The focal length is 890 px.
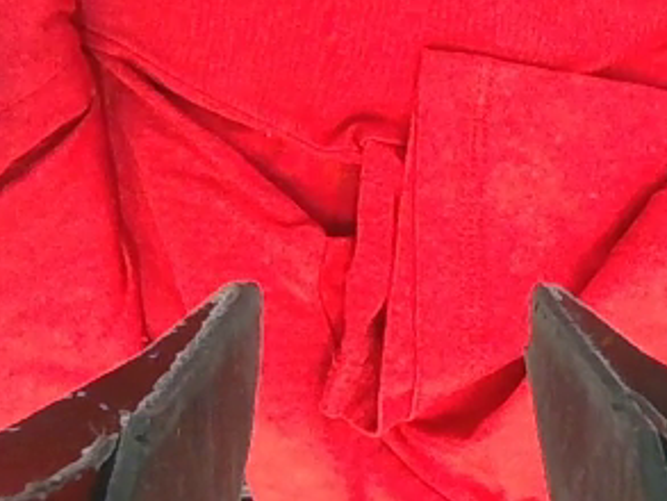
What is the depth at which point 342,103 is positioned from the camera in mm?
310

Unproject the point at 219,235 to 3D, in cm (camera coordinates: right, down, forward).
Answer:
(-3.9, -0.6, 31.8)

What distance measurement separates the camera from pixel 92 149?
1.003 feet

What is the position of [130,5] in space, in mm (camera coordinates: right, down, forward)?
(-68, -82, 300)

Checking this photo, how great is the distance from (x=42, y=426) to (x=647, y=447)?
0.059 meters

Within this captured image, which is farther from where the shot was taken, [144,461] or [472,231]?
[472,231]

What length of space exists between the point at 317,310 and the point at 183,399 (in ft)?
0.730

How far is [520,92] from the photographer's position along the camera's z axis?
0.302 meters

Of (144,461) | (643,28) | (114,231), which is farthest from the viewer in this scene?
(114,231)

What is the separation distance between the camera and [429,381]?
319mm

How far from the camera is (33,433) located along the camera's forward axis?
0.090 m

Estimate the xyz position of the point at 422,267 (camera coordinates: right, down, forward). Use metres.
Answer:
(0.031, 0.006, 0.311)

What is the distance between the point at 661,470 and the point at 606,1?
0.252 m

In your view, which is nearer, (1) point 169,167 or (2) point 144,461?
(2) point 144,461

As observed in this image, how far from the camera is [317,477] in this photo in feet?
1.114

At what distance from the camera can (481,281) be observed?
313mm

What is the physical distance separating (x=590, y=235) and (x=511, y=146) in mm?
43

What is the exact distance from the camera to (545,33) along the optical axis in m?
0.300

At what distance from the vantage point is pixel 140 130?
1.018 feet

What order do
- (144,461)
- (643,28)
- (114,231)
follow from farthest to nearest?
(114,231) → (643,28) → (144,461)

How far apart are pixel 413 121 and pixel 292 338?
89mm

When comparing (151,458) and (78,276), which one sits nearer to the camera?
(151,458)

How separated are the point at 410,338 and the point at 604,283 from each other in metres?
0.070
